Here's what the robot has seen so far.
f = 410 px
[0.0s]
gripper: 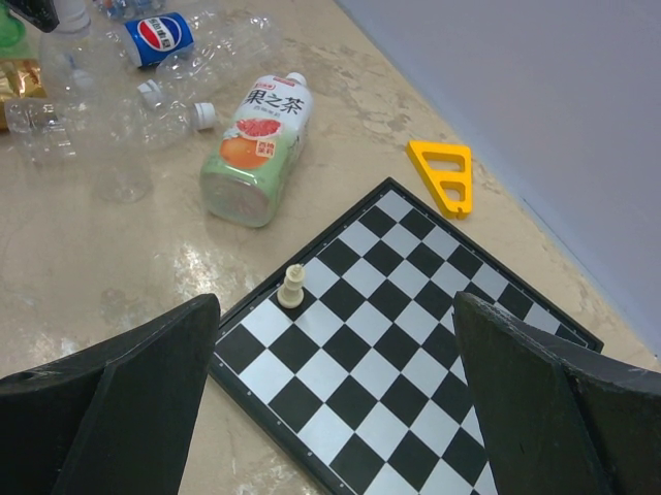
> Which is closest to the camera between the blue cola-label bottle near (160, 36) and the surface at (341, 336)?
surface at (341, 336)
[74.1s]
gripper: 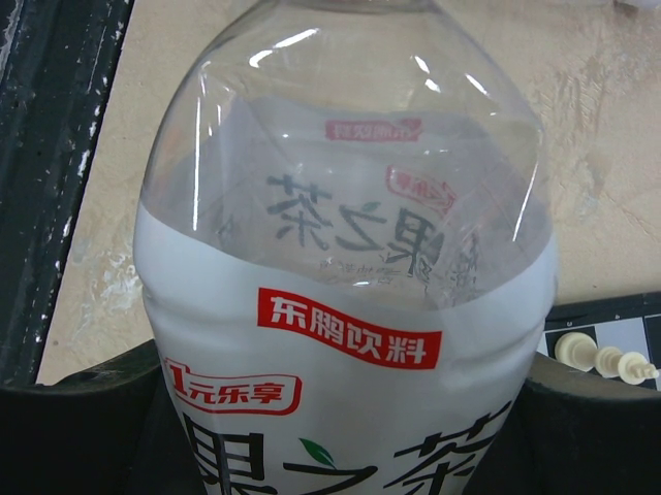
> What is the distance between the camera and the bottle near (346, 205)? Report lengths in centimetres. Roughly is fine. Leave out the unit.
27
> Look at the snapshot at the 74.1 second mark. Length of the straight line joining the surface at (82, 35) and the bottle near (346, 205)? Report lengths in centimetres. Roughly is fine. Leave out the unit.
21
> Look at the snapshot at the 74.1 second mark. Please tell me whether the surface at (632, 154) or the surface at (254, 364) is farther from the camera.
surface at (632, 154)
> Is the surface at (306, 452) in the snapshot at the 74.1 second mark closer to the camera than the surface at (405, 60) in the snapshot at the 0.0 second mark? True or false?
true
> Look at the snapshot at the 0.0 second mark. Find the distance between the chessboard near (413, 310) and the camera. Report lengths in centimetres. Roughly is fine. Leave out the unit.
42
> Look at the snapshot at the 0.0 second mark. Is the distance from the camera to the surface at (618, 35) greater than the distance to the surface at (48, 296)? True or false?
true
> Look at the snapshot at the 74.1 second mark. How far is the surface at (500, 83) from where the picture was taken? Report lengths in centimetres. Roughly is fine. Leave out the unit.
29
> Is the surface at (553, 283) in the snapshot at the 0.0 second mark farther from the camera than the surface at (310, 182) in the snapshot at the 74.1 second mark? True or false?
true
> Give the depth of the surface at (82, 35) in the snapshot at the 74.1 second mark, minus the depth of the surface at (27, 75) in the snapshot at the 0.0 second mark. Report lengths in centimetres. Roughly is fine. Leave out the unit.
-17
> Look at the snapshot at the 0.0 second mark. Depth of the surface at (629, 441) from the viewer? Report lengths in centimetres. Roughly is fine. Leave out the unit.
6
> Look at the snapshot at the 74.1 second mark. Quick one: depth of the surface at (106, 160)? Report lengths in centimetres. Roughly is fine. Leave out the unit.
27
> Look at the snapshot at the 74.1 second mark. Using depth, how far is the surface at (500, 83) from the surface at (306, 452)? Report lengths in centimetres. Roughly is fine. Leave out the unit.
30
